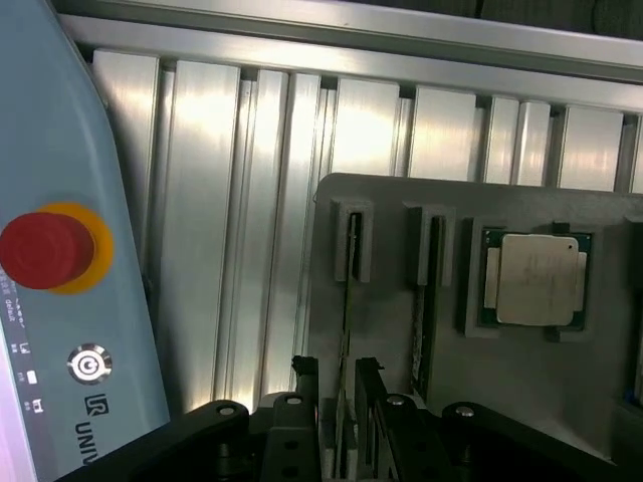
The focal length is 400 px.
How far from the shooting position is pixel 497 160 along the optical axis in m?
0.204

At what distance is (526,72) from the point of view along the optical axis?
20.2 centimetres

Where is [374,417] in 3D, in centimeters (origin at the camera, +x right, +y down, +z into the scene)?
(1.5, 4.8, 11.1)

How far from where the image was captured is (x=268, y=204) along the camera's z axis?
20.0 cm

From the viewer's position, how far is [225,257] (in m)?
0.201

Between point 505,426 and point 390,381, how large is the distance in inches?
4.25

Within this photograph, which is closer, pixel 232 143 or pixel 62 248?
pixel 62 248

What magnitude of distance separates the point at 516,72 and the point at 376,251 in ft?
0.387

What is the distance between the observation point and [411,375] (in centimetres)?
19.5

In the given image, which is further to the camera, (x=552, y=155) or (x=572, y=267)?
(x=552, y=155)

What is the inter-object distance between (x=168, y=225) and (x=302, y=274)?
72mm

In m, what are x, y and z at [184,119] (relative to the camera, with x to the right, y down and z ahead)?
(-0.067, -0.062, 0.195)

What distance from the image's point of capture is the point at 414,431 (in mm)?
91

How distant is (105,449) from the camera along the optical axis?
0.556 feet

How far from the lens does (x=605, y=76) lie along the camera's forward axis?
0.679ft

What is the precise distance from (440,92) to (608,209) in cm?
10.5

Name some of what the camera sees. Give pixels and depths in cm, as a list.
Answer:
- red stop button (44, 249): 14.4 cm
- ram (347, 291): 17.2 cm
- teach pendant (60, 300): 16.4 cm
- grey holder (522, 402): 20.2 cm
- square silver processor (532, 279): 18.5 cm
